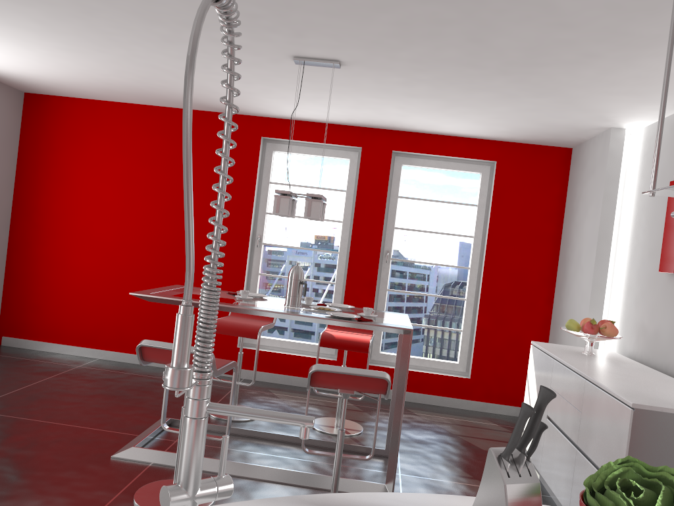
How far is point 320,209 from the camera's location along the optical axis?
3.67m

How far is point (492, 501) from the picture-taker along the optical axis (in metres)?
1.16

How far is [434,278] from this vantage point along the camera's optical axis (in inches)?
227

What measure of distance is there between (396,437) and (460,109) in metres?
2.58

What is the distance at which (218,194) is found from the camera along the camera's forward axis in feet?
3.26

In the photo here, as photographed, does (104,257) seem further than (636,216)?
Yes

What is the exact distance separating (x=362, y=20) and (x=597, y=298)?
2935mm

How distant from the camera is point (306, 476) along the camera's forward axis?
3.48 meters

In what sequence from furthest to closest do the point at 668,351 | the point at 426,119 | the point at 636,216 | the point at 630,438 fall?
the point at 426,119
the point at 636,216
the point at 668,351
the point at 630,438

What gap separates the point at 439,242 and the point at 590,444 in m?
2.95

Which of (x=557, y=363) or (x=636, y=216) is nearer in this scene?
(x=557, y=363)

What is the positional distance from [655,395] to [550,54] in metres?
1.86

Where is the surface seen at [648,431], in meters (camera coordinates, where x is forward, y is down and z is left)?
(2.62, 0.80, -1.40)

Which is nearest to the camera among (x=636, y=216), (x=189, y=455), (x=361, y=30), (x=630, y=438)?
(x=189, y=455)

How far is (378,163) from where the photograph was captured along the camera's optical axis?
568 cm

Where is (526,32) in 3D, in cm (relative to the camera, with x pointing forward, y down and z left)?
(293, -111, -95)

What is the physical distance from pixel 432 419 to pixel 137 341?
9.85 ft

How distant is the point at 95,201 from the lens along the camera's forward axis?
5917mm

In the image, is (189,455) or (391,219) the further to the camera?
(391,219)

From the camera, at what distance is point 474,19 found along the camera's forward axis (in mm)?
2848

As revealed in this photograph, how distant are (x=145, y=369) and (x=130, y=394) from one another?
0.91 meters

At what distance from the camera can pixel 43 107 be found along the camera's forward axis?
595cm

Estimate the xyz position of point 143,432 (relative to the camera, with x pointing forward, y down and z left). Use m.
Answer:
(3.95, 1.21, 1.31)
